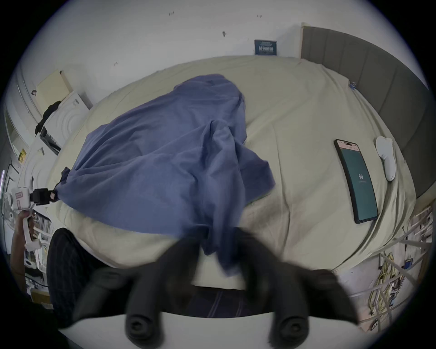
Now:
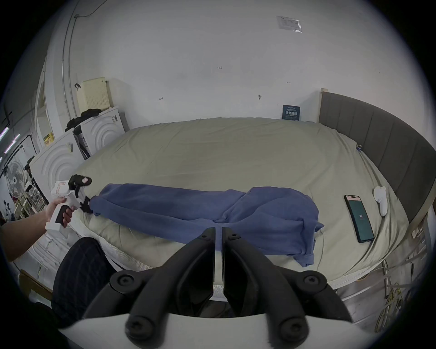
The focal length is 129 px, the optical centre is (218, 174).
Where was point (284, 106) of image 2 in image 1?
[256, 41]
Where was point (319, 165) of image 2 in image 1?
[295, 95]
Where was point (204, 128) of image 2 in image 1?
[157, 78]
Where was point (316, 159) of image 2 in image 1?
[290, 89]
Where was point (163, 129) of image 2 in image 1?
[119, 93]
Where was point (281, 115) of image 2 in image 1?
[253, 52]
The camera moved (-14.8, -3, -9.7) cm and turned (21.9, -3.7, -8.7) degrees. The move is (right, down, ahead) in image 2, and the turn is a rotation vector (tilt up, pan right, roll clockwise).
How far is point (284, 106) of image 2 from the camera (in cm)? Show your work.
Match in image 1: (256, 41)
Lens distortion: too large to triangulate
Depth by eye ≈ 98.7 cm
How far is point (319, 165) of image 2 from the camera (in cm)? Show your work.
Match in image 1: (295, 95)
Lens distortion: too large to triangulate
Depth by eye ≈ 39.6 cm
